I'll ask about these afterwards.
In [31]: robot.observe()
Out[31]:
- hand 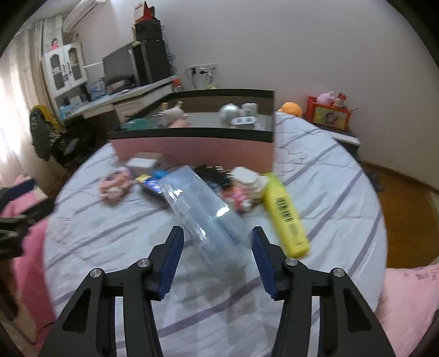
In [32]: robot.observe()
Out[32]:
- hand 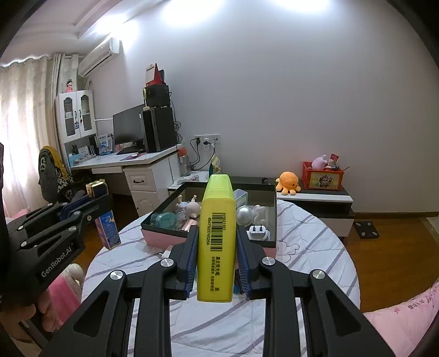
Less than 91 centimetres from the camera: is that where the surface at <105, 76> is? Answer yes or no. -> No.
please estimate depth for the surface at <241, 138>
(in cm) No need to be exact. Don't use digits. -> One hundred thirty-eight centimetres.
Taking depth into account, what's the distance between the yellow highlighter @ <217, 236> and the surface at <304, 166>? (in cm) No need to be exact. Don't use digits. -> One hundred thirty-two centimetres.
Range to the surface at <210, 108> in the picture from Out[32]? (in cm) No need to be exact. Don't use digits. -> One hundred thirty-four centimetres.
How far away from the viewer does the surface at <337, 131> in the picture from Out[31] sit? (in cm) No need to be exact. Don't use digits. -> Ninety centimetres.
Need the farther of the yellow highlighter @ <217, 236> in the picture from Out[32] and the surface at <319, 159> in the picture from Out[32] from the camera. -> The surface at <319, 159> in the picture from Out[32].
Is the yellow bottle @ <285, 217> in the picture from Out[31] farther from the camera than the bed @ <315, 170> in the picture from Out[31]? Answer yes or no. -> No.
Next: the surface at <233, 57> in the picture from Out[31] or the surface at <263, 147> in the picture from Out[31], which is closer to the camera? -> The surface at <263, 147> in the picture from Out[31].
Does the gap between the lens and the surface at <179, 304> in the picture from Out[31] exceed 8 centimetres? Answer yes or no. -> Yes.
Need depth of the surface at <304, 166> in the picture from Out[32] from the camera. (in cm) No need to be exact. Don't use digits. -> One hundred twenty-one centimetres.
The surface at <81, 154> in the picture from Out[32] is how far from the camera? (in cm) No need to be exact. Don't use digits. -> One hundred seventy-seven centimetres.
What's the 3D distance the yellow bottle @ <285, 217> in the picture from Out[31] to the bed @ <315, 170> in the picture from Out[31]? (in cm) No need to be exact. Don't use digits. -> Eleven centimetres.
